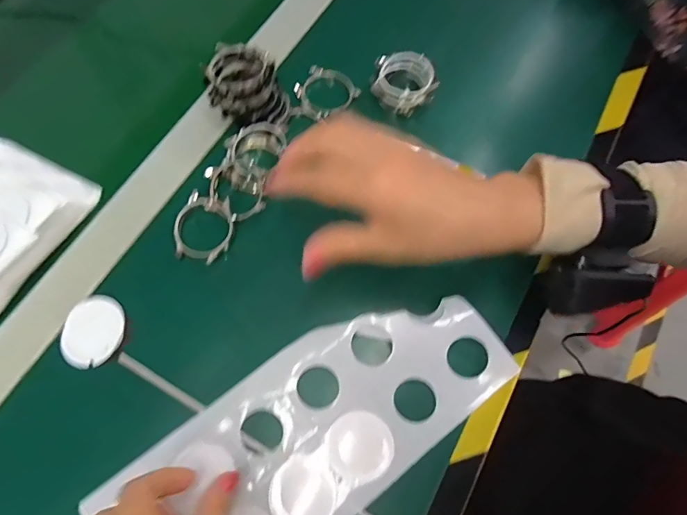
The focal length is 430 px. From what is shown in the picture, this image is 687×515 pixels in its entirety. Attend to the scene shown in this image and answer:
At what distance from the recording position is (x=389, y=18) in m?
0.73

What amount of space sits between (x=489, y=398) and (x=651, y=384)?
1005 millimetres

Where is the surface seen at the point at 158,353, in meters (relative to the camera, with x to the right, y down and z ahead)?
(-0.135, 0.070, 0.317)

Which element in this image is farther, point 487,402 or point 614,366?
point 614,366

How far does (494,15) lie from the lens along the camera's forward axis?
59.7 centimetres

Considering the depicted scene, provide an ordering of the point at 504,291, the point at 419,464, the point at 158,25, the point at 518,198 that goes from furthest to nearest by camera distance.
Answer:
the point at 158,25
the point at 504,291
the point at 419,464
the point at 518,198

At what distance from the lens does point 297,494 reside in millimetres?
273

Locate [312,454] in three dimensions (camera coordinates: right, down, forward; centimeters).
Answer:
(-2.0, 12.9, 28.2)

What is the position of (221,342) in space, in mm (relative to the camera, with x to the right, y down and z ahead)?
(-95, 67, 339)

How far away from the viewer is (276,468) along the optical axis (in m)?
0.28

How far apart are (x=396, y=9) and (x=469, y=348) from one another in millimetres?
627

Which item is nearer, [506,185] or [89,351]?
[506,185]

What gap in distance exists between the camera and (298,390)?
0.29 metres

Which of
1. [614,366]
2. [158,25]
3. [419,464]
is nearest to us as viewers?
[419,464]

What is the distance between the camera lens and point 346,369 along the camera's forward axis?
0.974ft

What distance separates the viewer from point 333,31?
787 millimetres

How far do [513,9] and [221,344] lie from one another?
55.8cm

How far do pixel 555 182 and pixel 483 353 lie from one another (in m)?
0.12

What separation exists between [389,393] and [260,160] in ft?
0.69

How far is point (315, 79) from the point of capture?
0.39 meters

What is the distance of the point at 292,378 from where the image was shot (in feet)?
0.97

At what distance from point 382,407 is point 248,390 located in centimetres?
9.2
